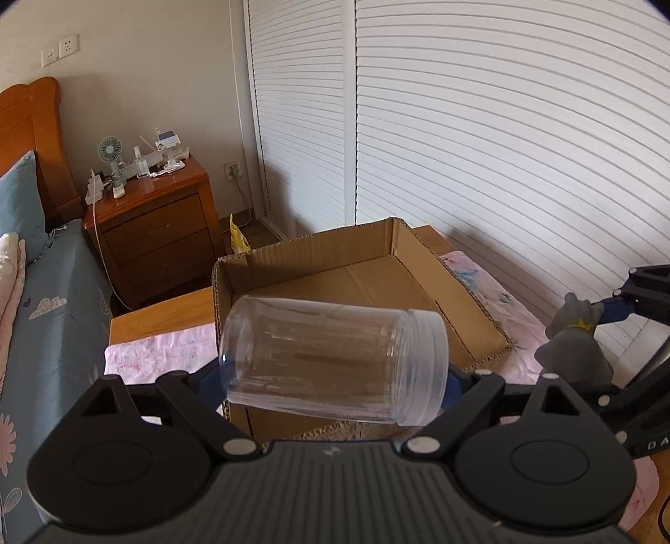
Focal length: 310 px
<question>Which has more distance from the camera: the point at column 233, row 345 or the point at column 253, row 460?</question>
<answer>the point at column 233, row 345</answer>
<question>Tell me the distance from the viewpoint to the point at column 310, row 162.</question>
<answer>1030 millimetres</answer>
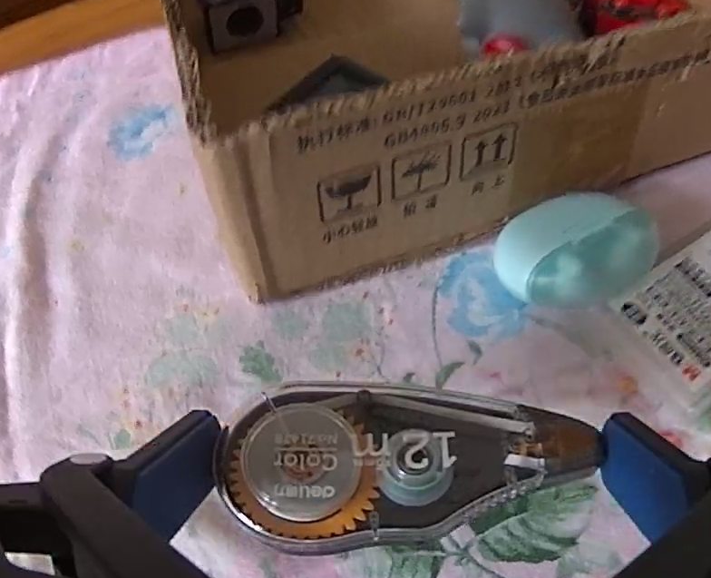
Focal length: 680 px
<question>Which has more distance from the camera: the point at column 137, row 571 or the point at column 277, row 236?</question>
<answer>the point at column 277, row 236</answer>
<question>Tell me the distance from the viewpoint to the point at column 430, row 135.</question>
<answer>199 millimetres</answer>
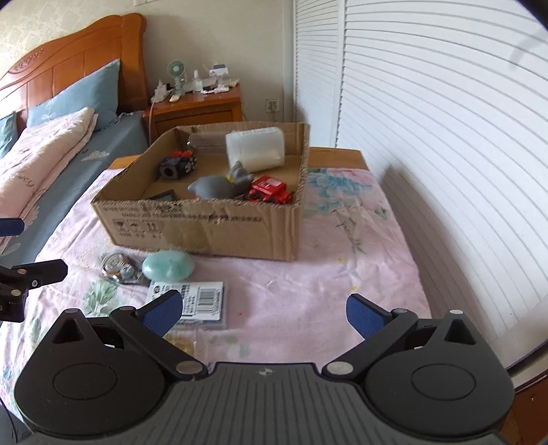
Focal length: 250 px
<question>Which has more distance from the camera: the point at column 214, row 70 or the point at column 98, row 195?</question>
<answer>the point at column 214, row 70</answer>
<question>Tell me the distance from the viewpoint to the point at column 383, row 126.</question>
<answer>502 millimetres</answer>
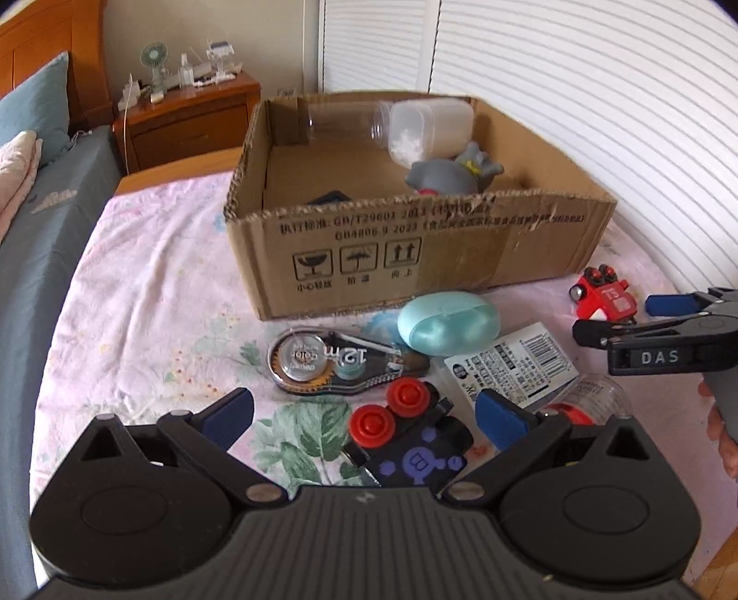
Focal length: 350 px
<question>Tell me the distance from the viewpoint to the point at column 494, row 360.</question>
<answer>184 millimetres</answer>
